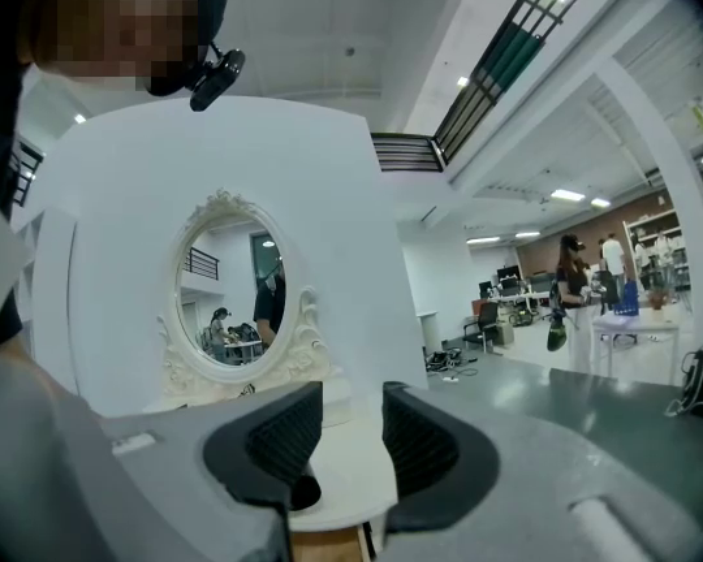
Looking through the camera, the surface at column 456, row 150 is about 2.62 m away.
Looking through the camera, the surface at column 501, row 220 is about 4.26 m away.
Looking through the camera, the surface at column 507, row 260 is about 4.80 m away.
